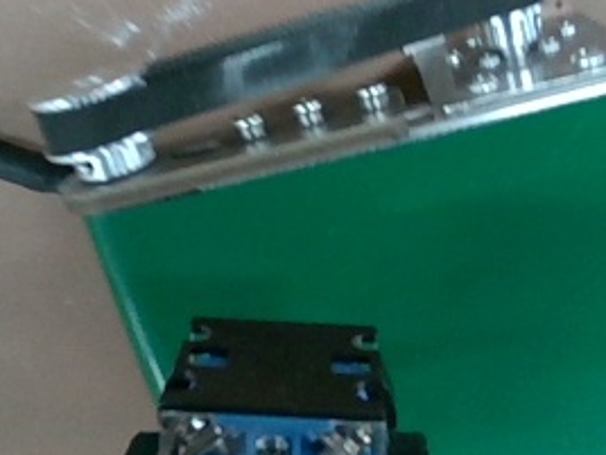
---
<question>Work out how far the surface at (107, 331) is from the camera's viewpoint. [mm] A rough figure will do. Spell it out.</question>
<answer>two hundred ninety-two millimetres</answer>
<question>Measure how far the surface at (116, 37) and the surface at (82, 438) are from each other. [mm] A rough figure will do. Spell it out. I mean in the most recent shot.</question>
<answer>one hundred forty millimetres</answer>
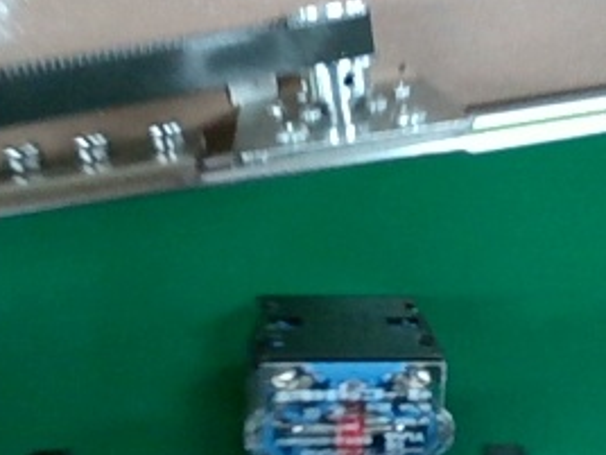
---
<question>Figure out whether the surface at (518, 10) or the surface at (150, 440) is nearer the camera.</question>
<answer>the surface at (150, 440)</answer>
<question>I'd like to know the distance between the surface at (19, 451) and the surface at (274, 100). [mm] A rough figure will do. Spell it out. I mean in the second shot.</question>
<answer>ninety-one millimetres</answer>
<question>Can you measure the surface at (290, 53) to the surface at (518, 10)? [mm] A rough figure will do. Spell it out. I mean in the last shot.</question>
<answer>seventy-six millimetres</answer>
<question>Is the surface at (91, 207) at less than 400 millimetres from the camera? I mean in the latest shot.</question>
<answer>yep</answer>
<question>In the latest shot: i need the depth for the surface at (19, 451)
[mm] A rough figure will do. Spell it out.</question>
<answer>one hundred ninety millimetres</answer>
